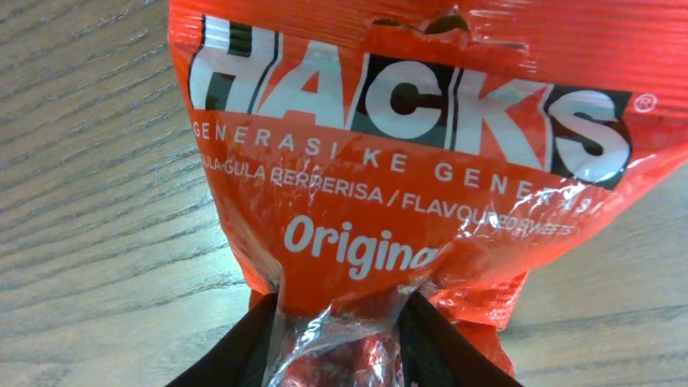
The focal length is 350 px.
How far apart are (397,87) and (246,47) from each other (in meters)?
0.03

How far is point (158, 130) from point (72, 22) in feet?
0.10

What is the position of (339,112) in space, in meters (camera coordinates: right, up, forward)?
(0.000, 0.016, 0.072)

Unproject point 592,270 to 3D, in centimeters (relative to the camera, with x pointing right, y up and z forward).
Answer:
(8.3, -2.6, 11.3)

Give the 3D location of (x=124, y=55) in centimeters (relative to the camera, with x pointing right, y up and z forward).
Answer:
(-5.6, 3.5, 8.9)

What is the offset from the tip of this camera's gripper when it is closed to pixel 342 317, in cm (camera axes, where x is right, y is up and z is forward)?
(0.1, 0.7, -1.9)

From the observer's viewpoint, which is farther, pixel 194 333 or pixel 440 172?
pixel 194 333

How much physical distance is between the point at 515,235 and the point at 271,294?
0.06 m

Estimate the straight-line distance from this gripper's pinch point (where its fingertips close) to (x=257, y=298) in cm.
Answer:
2.8

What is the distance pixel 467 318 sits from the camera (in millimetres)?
94

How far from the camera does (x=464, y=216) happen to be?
0.07 meters

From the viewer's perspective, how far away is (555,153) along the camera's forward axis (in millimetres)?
74

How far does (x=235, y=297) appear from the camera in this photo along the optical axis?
0.12 m

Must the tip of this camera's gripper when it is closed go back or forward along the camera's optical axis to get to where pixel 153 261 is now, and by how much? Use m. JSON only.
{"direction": "forward", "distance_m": 0.022}

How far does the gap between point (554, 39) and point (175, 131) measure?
9.9 cm

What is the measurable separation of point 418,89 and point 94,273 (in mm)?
122

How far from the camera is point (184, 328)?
129 millimetres

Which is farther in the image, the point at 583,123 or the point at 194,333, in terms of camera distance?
the point at 194,333

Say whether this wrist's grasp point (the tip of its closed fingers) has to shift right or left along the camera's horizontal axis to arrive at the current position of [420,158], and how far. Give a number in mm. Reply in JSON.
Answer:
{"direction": "right", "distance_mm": 17}

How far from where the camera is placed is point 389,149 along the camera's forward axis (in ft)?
0.23

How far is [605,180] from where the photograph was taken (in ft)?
0.24

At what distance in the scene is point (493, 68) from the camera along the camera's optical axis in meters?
0.08

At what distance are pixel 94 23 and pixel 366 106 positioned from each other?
73 millimetres

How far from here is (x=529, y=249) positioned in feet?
0.26
